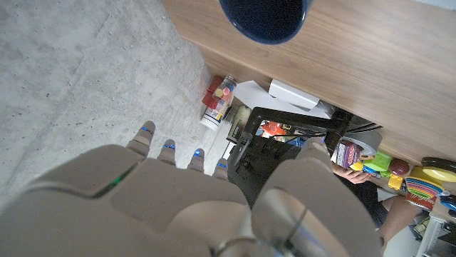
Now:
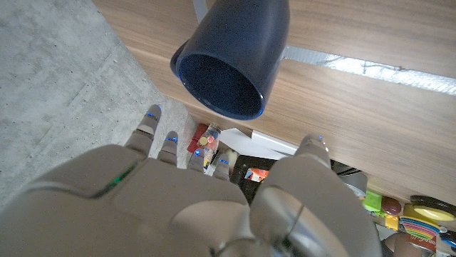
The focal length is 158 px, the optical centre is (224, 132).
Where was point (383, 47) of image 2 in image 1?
out of view
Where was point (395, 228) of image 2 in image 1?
[397, 187]
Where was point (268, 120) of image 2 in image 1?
[291, 66]
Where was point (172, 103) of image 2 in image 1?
[189, 48]
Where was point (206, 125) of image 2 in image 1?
[221, 77]
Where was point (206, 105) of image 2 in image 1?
[238, 29]
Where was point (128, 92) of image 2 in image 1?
[148, 30]
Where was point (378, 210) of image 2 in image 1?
[384, 170]
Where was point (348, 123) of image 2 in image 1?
[379, 66]
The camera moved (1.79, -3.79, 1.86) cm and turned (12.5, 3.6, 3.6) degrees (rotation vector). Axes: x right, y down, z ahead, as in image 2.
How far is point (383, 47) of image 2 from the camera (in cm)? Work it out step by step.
In image 1: out of view, so can't triangulate
Estimated depth ≈ 14.9 cm
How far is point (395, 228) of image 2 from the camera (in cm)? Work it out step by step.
In image 1: (397, 187)
Lens distortion: small, but non-square pixels can throw off triangulation
Estimated depth ≈ 58.4 cm
